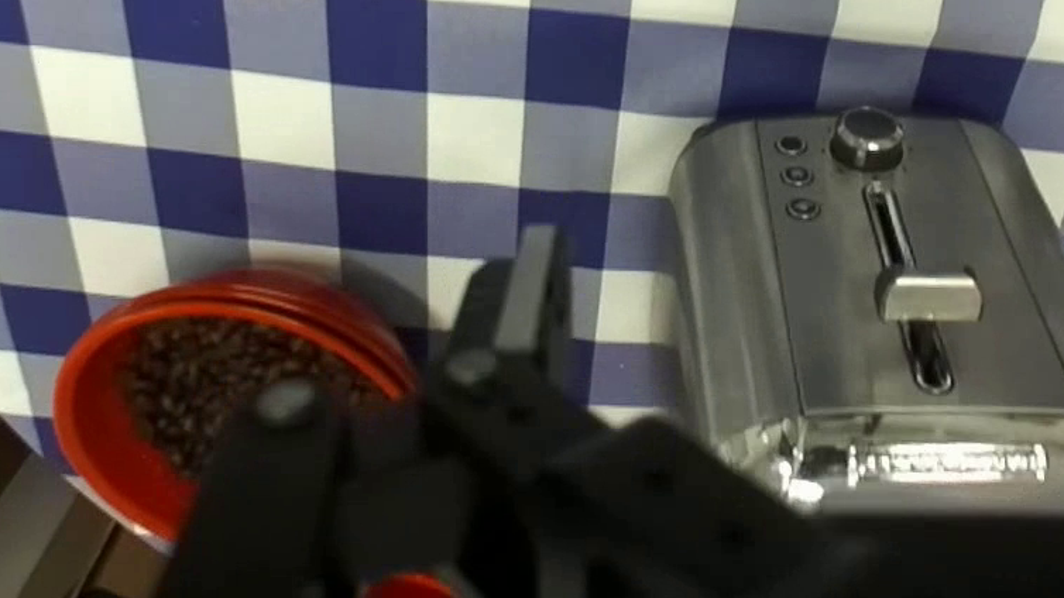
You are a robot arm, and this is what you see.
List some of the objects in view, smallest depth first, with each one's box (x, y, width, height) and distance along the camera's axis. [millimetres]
red bowl: [54, 271, 361, 272], 466 mm
coffee beans: [121, 319, 257, 159], 480 mm

